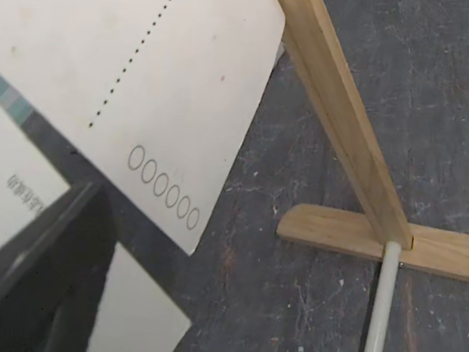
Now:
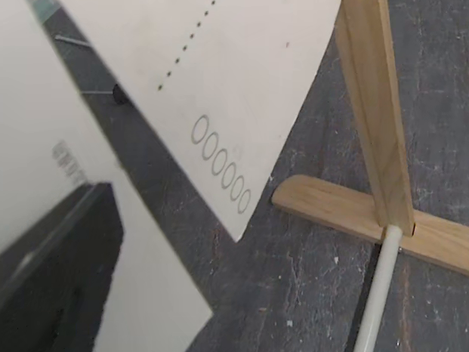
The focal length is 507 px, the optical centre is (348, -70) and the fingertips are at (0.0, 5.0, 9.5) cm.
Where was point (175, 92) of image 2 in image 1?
[106, 128]
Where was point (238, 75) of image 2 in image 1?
[171, 108]
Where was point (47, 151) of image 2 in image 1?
[3, 182]
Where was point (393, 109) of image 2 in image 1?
[360, 125]
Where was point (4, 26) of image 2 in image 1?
out of view
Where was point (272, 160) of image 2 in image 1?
[219, 181]
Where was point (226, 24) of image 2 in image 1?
[154, 67]
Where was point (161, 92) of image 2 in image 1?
[92, 129]
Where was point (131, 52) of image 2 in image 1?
[59, 99]
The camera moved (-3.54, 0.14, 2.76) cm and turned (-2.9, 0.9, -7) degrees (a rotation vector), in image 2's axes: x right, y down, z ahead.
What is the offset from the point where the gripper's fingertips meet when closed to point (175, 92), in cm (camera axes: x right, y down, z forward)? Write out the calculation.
Same point in image 1: (106, 128)
Lens distortion: small
Corrected for the turn = (106, 128) rotated by (2.9, -0.9, 7) degrees = (80, 70)
Shift in x = 80 − 175 = -95 px
Pixels from centre = 80 − 348 = -268 px
Depth = (focal length × move right − pixels from centre × move ahead) / shift = (507 × (-3.54) − (-268) × 2.76) / (-95) = (-1794.78 − (-739.68)) / (-95) = -1055.1 / (-95) = 11.1 cm
Right of the camera ≈ -3.8 cm
Down from the camera ≈ 3.3 cm
From the fingertips = (right, down, depth) − fingertips = (-3.8, 3.3, 11.1) − (0.0, 5.0, 9.5) = (-3.8, -1.7, 1.6) cm
Is that point where the fingertips would close? no
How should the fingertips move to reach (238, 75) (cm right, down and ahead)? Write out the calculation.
Same point in image 1: (171, 108)
Lens distortion: small
Corrected for the turn = (171, 108) rotated by (2.9, -0.9, 7) degrees = (146, 58)
Shift in x = 146 − 238 = -92 px
Pixels from centre = 146 − 348 = -202 px
Depth = (focal length × move right − pixels from centre × move ahead) / shift = (507 × (-3.54) − (-202) × 2.76) / (-92) = (-1794.78 − (-557.52)) / (-92) = -1237.26 / (-92) = 13.4 cm
Right of the camera ≈ -2.9 cm
Down from the camera ≈ 3.6 cm
From the fingertips = (right, down, depth) − fingertips = (-2.9, 3.6, 13.4) − (0.0, 5.0, 9.5) = (-2.9, -1.4, 3.9) cm
Is that point where the fingertips would close? no
